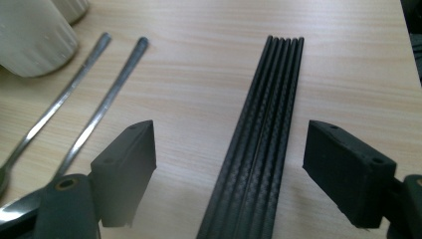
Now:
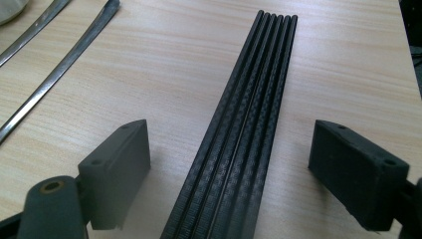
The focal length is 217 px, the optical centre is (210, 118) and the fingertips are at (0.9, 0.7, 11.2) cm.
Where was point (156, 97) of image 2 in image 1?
[184, 121]
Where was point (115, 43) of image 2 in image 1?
[147, 76]
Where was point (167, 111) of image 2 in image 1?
[194, 132]
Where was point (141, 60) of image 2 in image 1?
[169, 89]
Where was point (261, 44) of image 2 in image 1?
[271, 66]
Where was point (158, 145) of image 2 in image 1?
[189, 162]
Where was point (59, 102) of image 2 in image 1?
[108, 130]
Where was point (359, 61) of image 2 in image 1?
[365, 75]
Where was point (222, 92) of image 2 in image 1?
[239, 113]
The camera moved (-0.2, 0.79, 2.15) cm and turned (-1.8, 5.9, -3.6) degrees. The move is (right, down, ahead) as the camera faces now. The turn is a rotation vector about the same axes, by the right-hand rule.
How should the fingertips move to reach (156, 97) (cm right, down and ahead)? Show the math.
Same point in image 1: (184, 121)
Lens distortion: small
Corrected for the turn = (184, 121) rotated by (1.8, -5.9, 3.6) degrees = (161, 112)
Disparity in y = 112 - 97 = 15 px
Pixels from centre = 112 - 118 = -6 px
Depth = (focal length * move down - pixels from centre * move ahead) / disparity = (217 * 0.79 - (-6) * 2.15) / 15 = (171.43 - (-12.9)) / 15 = 184.33 / 15 = 12.3 cm
Right of the camera = (x - centre x) * depth / focal length = (156 - 210) * 12.3 / 217 = -3.1 cm
Down from the camera = (y - centre y) * depth / focal length = (97 - 118) * 12.3 / 217 = -1.2 cm
From the fingertips = (right, down, depth) - fingertips = (-3.1, -1.2, 12.3) - (0.9, 0.7, 11.2) = (-4.0, -1.9, 1.1) cm
Is that point where the fingertips would close? no
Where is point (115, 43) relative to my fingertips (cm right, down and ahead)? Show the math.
Same point in image 1: (147, 76)
Lens distortion: small
Corrected for the turn = (147, 76) rotated by (1.8, -5.9, 3.6) degrees = (125, 62)
Disparity in y = 62 - 43 = 19 px
Pixels from centre = 62 - 118 = -56 px
Depth = (focal length * move down - pixels from centre * move ahead) / disparity = (217 * 0.79 - (-56) * 2.15) / 19 = (171.43 - (-120.4)) / 19 = 291.83 / 19 = 15.4 cm
Right of the camera = (x - centre x) * depth / focal length = (115 - 210) * 15.4 / 217 = -6.7 cm
Down from the camera = (y - centre y) * depth / focal length = (43 - 118) * 15.4 / 217 = -5.3 cm
From the fingertips = (right, down, depth) - fingertips = (-6.7, -5.3, 15.4) - (0.9, 0.7, 11.2) = (-7.6, -6.0, 4.2) cm
Is that point where the fingertips would close? no
